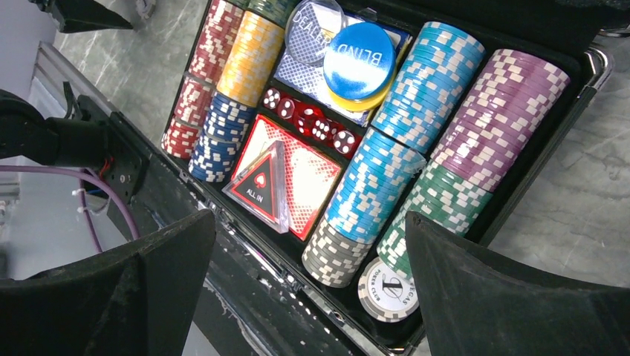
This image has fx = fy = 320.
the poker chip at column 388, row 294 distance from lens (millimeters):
206
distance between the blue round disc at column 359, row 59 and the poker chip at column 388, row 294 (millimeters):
153
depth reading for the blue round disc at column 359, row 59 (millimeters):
209
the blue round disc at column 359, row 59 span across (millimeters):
49
